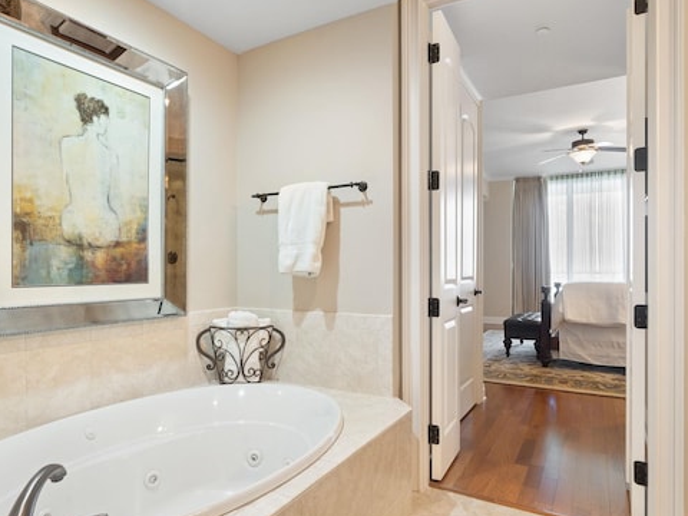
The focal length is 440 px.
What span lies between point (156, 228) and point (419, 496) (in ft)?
5.66

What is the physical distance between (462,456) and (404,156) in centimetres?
167

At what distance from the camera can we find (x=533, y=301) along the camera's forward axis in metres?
7.14

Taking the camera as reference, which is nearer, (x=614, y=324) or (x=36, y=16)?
(x=36, y=16)

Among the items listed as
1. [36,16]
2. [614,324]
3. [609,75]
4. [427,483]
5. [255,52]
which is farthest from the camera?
[614,324]

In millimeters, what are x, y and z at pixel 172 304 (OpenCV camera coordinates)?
(-812, 222, 2050)

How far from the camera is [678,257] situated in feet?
5.08

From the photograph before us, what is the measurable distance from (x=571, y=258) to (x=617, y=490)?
18.0ft

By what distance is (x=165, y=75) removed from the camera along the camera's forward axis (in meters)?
2.02

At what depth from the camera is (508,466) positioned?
231 cm

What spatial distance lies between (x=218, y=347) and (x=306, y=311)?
1.54 ft

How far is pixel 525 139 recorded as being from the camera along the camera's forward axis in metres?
5.36

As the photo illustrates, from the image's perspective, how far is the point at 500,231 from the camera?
754cm

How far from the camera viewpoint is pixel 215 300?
233cm

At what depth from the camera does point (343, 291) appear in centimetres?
214

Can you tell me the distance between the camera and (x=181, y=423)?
180cm

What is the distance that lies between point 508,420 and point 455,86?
220 cm

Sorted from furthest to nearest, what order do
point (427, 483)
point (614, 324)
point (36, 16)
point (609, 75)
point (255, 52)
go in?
point (614, 324) > point (609, 75) > point (255, 52) > point (427, 483) > point (36, 16)

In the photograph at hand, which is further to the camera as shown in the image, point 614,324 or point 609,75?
point 614,324

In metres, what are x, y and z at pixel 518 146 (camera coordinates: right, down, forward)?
(2.22, -1.41, 5.65)

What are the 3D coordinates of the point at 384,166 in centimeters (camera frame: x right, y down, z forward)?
(19, -42, 204)

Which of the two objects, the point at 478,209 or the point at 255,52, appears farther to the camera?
the point at 478,209

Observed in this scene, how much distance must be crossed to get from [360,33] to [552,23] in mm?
1200
